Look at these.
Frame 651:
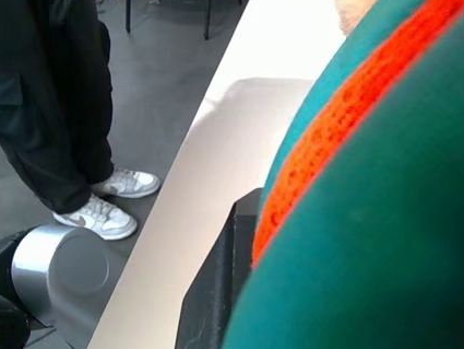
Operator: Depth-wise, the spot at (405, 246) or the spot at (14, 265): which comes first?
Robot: The spot at (405, 246).
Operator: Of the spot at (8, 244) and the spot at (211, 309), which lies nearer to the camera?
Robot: The spot at (211, 309).
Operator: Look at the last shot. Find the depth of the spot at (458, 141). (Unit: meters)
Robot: The depth is 0.051m.
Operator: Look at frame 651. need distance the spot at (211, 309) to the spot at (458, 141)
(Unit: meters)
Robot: About 0.041m.
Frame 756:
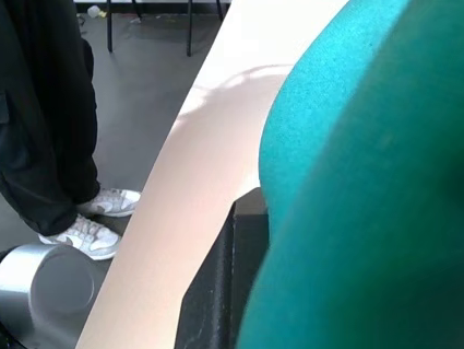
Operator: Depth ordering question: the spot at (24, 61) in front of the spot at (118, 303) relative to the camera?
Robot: No
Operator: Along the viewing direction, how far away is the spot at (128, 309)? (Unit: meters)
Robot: The spot at (128, 309) sits about 0.294m away.
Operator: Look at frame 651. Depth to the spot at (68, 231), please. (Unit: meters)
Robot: About 0.372m from the camera.
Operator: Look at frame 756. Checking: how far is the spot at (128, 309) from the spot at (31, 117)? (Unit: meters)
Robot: Looks like 0.703m.
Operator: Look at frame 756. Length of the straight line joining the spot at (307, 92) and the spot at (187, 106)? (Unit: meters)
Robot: ~0.387m
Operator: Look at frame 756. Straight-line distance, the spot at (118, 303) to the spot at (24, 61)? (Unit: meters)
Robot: I'd say 0.705m.
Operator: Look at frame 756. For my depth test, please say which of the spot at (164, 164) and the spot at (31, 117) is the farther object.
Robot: The spot at (31, 117) is deeper.
